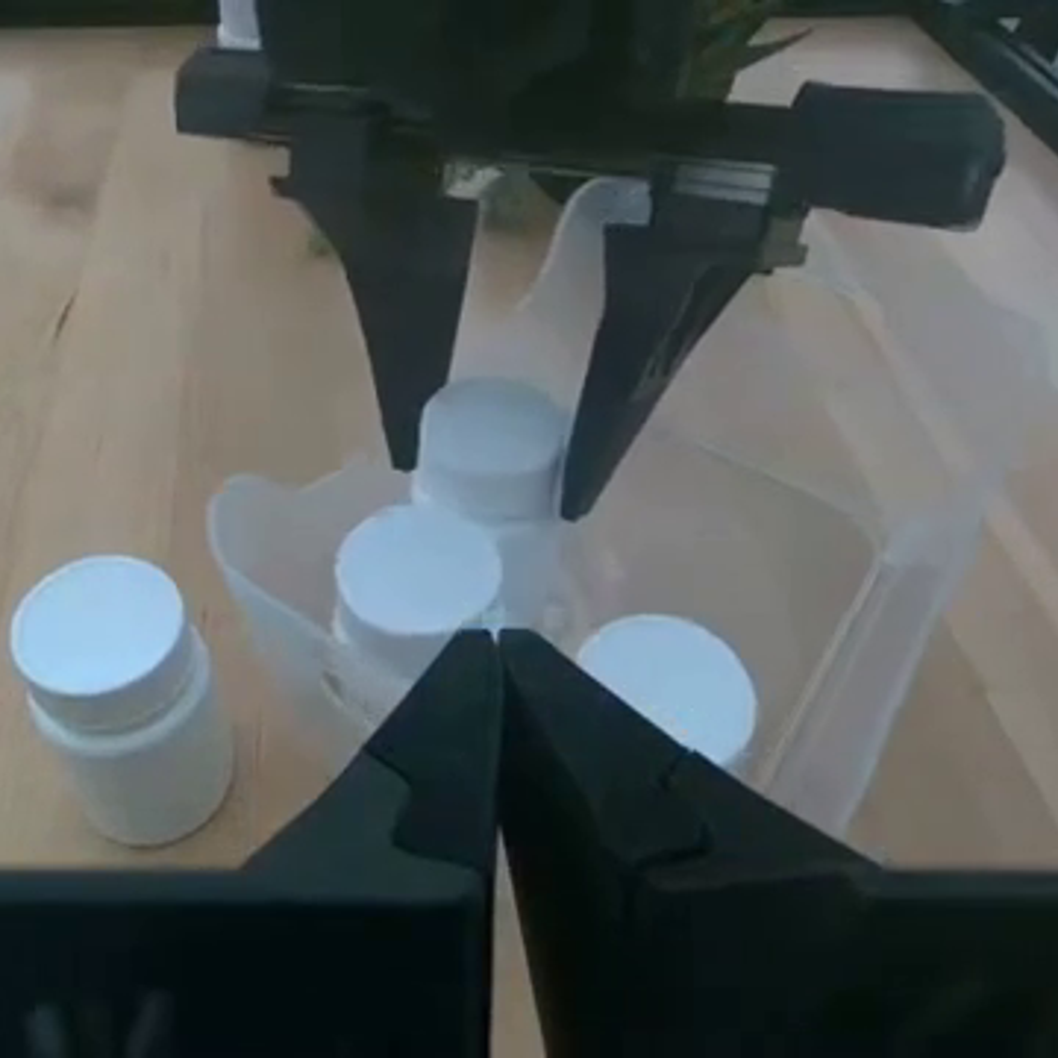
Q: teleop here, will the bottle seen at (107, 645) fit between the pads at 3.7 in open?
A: yes
